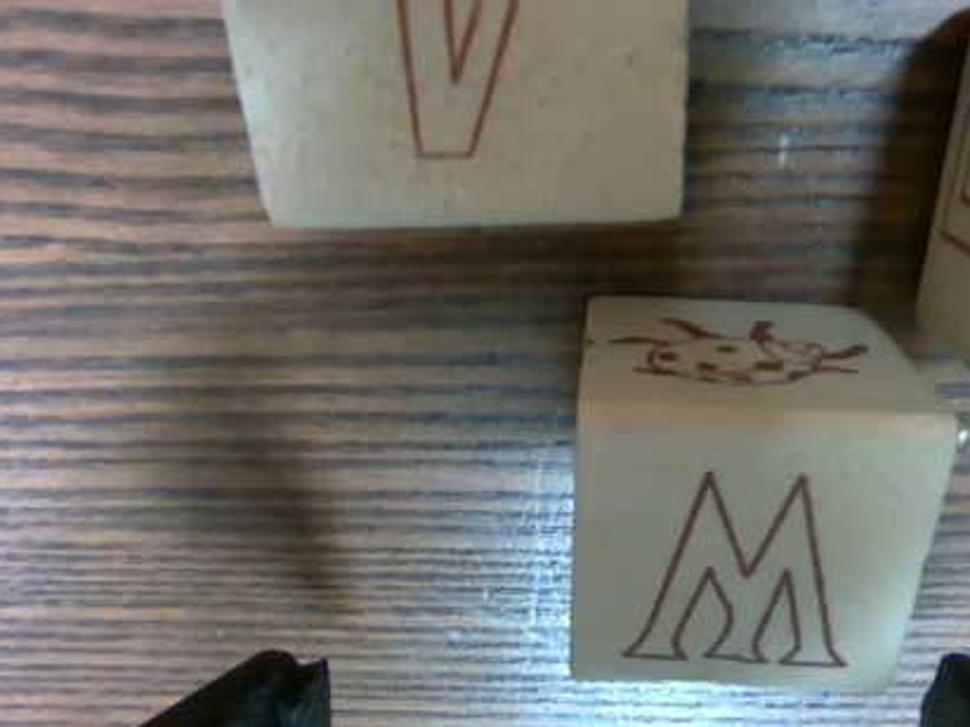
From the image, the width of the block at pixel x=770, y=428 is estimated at 3.0 cm.
